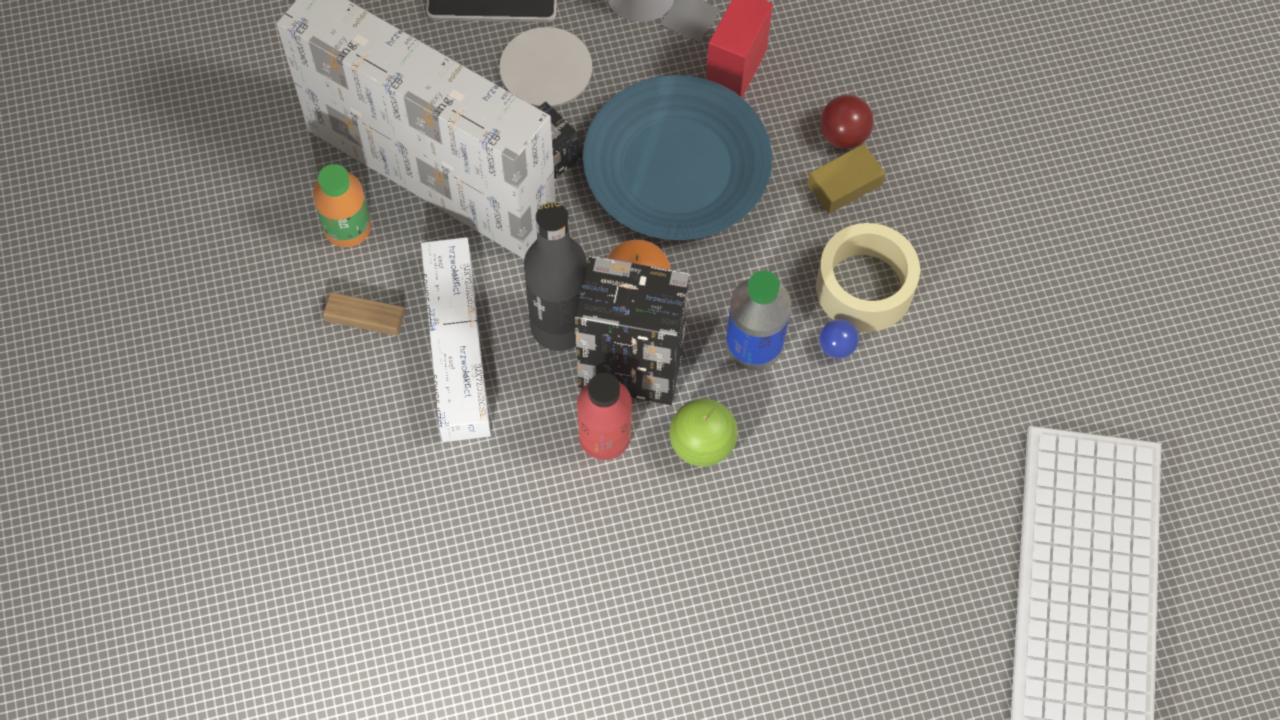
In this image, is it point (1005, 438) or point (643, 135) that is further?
point (643, 135)

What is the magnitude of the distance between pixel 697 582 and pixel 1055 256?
20.30 inches

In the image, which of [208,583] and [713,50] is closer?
[208,583]

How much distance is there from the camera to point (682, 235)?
6.189ft

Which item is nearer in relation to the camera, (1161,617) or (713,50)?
(1161,617)

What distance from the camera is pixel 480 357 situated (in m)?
1.81

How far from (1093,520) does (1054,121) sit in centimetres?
45.6

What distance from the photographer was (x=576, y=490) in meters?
1.80

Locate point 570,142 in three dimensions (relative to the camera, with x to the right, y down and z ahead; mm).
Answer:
(-72, -225, 1903)

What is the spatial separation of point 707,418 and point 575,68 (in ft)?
1.49

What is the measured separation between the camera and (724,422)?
1767mm

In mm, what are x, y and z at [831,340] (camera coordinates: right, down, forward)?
(191, -19, 1827)

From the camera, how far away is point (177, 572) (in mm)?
1760

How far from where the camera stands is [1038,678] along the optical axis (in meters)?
1.71

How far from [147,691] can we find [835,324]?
2.458 feet

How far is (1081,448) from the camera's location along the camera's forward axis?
1803mm

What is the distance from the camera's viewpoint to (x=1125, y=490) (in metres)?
1.79
